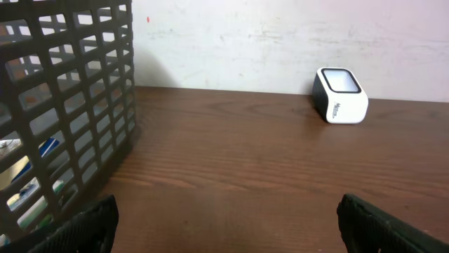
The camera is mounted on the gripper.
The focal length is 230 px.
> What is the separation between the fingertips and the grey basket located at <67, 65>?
I estimate 18.8 cm.
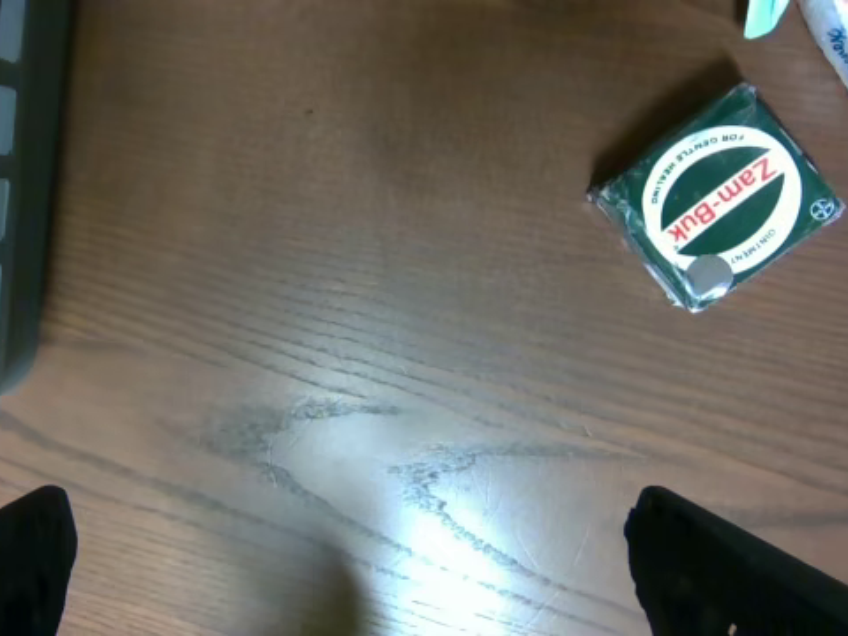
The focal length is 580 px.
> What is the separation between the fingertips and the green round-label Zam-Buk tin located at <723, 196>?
I estimate 20.3 cm.
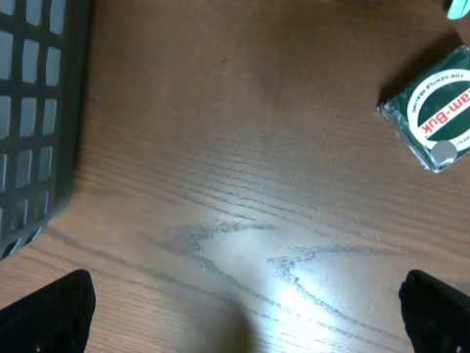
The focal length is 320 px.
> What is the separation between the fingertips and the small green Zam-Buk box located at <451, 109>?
I estimate 20.2 cm.
